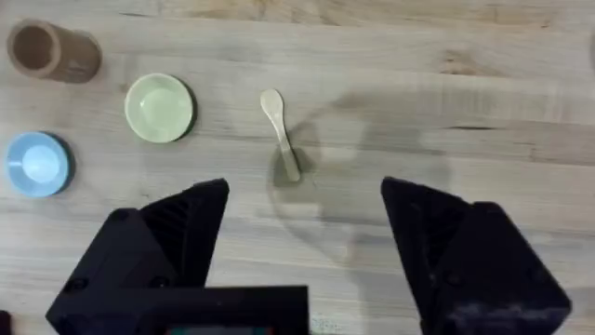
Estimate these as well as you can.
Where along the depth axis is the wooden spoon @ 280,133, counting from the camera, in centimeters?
It's roughly 39.5 cm from the lens.
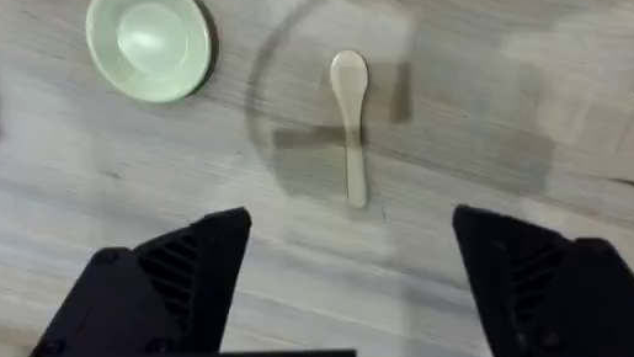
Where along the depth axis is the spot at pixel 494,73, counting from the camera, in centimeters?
It's roughly 29.3 cm from the lens.
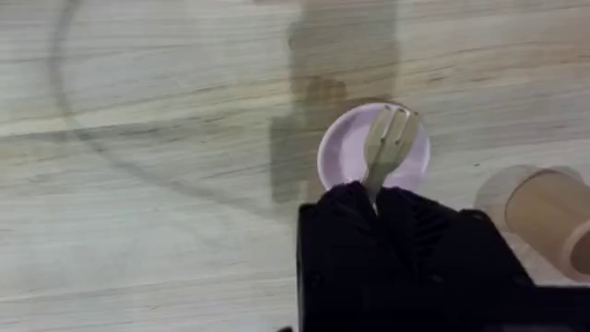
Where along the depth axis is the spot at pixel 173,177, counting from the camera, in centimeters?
It's roughly 24.3 cm from the lens.
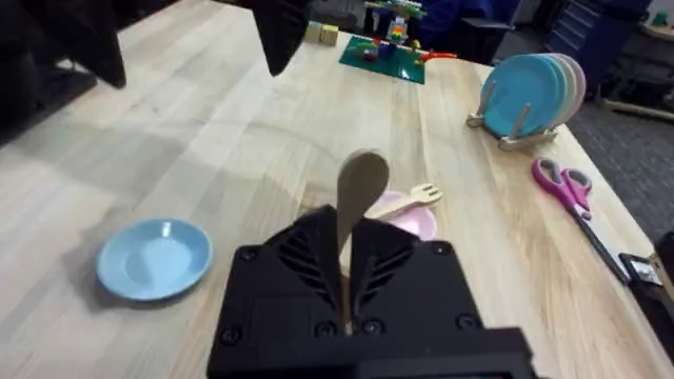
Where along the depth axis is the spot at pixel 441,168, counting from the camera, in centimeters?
It's roughly 48.6 cm from the lens.
